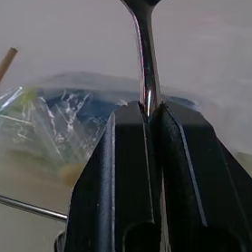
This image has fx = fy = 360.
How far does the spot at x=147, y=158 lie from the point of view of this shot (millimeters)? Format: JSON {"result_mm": 70}
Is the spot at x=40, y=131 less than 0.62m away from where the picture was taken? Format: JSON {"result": true}
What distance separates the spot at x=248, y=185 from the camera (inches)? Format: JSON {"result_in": 2.7}
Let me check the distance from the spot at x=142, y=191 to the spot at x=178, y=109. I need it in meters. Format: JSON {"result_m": 0.027}
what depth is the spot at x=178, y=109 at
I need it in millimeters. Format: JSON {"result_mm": 85}
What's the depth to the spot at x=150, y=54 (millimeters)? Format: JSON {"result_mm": 109}
